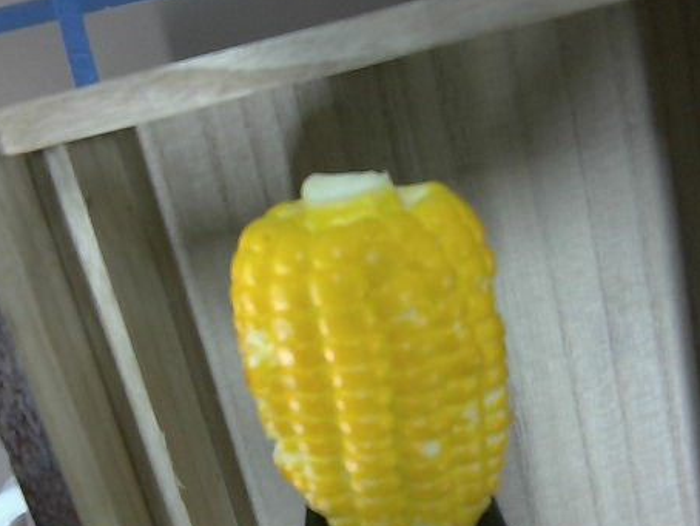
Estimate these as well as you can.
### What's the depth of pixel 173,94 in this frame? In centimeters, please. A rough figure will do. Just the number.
14

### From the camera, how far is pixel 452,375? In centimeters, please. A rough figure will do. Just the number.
12

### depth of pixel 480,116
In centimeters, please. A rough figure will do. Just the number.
16

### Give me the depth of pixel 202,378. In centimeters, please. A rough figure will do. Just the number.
17

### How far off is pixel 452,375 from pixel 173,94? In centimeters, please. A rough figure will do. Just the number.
8

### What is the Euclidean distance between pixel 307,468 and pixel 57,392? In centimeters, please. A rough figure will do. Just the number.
5

